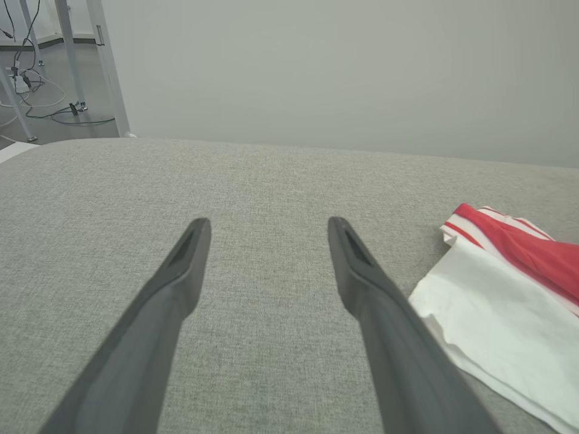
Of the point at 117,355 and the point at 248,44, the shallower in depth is the point at 117,355.
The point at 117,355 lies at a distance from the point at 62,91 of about 200.5cm.
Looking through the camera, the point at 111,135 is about 113.5cm away.
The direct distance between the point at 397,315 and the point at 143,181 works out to 27.5cm.
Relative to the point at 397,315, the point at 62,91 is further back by 138.8cm.
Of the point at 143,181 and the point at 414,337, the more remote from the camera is the point at 143,181.
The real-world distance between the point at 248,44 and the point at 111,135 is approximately 92.1cm.
